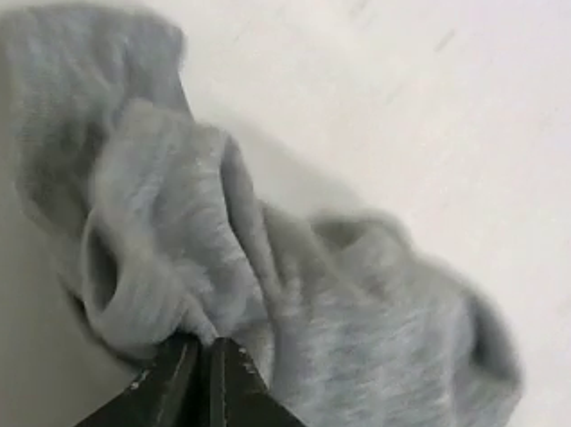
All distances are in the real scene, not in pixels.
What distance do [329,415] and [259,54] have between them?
117 mm

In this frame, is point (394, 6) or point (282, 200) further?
point (394, 6)

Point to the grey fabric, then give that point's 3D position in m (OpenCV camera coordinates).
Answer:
[187, 239], at (-0.022, 0.006, 0.156)

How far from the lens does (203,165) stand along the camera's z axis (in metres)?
0.171

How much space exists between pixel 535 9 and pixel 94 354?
23.9cm

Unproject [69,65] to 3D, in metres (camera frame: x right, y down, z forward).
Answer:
(-0.056, -0.038, 0.180)

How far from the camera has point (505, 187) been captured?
301 mm

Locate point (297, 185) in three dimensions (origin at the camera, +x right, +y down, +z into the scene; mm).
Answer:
(3, -9, 239)

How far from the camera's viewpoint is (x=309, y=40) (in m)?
0.245

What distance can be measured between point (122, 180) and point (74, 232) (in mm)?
27

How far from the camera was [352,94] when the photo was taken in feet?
0.837

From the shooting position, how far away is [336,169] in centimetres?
24.9

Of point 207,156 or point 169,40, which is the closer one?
point 207,156

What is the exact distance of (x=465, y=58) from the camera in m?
0.290

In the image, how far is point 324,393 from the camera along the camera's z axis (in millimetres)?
189

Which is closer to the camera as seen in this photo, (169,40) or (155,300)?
(155,300)

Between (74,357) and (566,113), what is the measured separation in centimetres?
24.3

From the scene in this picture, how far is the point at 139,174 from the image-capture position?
0.160 metres
